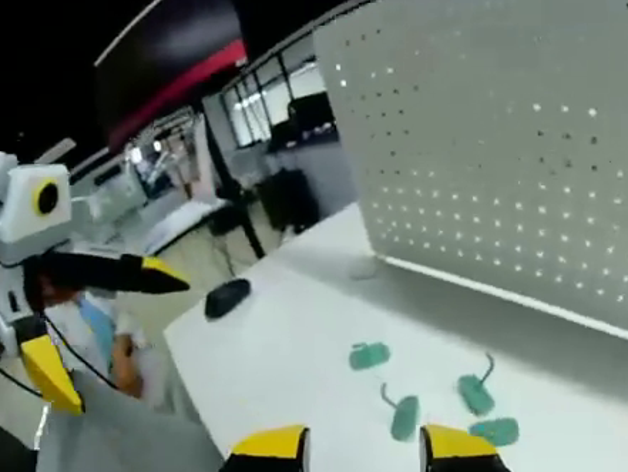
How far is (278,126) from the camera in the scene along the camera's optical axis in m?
2.844

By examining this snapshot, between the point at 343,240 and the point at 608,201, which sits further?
the point at 343,240

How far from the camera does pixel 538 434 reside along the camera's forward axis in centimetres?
15.5

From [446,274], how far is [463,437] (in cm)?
34.0

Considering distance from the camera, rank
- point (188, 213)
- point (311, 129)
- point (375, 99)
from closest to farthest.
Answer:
point (375, 99) < point (188, 213) < point (311, 129)

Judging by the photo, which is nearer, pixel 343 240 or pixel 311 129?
pixel 343 240

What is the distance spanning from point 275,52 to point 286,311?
5521 millimetres

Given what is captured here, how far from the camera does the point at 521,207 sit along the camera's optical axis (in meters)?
0.250

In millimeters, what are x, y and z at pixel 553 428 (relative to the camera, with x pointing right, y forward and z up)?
(195, 152, -154)

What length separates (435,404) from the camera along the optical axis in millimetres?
228

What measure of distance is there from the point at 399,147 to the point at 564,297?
0.856ft

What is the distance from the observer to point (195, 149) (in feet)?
2.739

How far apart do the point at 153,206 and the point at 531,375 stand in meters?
4.473

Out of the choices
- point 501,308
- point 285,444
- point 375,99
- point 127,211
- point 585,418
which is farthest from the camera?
point 127,211

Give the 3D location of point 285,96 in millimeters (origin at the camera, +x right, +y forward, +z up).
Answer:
(-591, 5075, 2543)

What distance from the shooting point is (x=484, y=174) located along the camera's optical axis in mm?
271

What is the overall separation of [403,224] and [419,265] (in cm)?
7.3

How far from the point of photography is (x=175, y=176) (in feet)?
13.954

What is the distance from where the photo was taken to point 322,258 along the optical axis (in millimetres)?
556

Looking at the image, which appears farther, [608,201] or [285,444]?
[608,201]

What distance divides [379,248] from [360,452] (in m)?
0.318

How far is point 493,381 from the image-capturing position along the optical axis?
22.3cm

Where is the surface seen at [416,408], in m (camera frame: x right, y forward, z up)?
(0.090, 0.229, -0.155)
